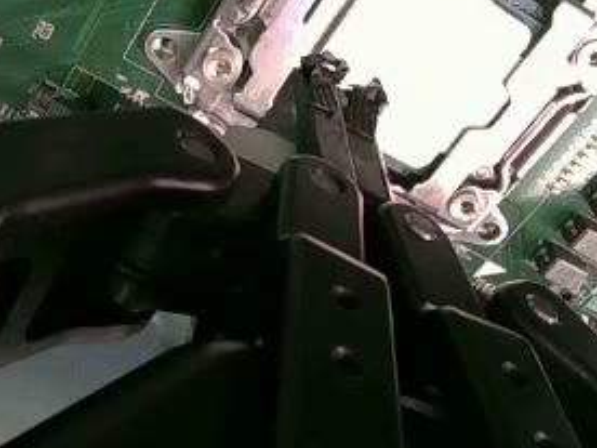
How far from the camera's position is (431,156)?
7.98 inches

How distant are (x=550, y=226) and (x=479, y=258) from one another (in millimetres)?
20

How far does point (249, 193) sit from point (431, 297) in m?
0.028

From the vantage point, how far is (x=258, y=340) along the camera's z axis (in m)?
0.096

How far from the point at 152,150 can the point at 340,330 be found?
35 mm

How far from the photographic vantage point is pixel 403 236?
0.411ft

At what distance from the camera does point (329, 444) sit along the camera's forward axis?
0.074 metres

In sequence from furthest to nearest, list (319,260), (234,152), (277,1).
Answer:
(277,1) → (234,152) → (319,260)

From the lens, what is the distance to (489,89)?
0.193 m

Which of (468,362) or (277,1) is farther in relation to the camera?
(277,1)

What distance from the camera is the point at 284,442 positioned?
72mm

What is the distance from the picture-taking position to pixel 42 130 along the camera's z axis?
0.100 meters

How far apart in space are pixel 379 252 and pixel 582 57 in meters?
0.092

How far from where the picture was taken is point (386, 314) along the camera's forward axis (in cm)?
9.7

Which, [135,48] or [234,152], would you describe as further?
[135,48]

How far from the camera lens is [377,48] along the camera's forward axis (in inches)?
7.35

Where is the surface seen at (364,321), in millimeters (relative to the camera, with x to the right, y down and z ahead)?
(7, 10, 93)

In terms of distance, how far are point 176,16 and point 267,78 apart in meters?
0.025

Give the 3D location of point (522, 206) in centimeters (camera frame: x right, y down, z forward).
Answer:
(5.6, -0.5, 21.9)

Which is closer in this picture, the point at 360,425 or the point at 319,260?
the point at 360,425

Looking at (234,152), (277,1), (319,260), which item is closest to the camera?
(319,260)

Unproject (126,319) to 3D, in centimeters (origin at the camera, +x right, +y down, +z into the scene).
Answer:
(-2.2, 1.2, 11.1)

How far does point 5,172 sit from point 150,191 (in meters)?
0.018
